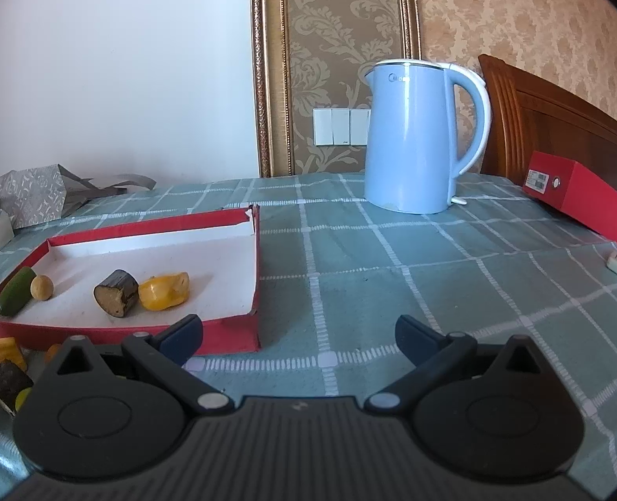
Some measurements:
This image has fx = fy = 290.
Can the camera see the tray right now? Yes.
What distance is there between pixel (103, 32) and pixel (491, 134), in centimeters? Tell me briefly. The actual distance between pixel (103, 32) and pixel (491, 134) is close to 117.5 cm.
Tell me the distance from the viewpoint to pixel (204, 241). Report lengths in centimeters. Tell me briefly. From where the picture was taken, pixel (204, 241) is about 33.7 cm away.
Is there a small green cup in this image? No.
